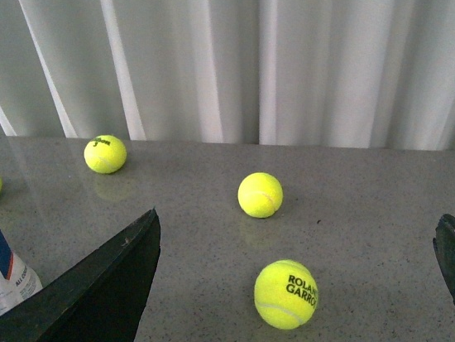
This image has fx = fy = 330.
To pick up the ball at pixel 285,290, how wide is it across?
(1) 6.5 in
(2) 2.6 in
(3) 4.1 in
(2) 2.6 in
